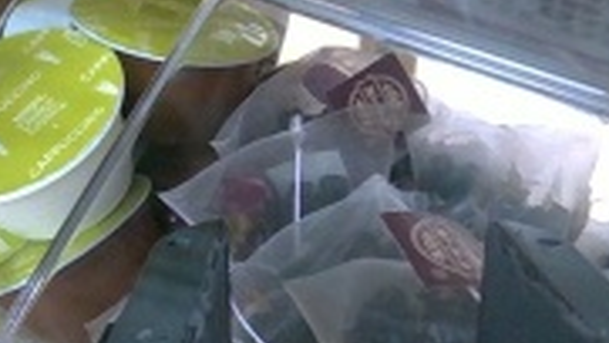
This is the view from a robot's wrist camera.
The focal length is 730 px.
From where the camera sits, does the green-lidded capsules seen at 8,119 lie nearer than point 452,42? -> nope
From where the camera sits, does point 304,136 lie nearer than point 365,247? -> nope
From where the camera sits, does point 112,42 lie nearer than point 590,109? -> nope
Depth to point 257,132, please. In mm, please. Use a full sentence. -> From where the picture was taken, point 257,132 is about 173 millimetres away.
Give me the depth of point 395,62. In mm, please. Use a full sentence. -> Measured from the camera, point 395,62 is 185 millimetres away.
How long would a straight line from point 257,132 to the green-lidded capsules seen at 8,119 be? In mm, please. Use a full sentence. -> Taking depth into account, point 257,132 and the green-lidded capsules seen at 8,119 are 56 millimetres apart.
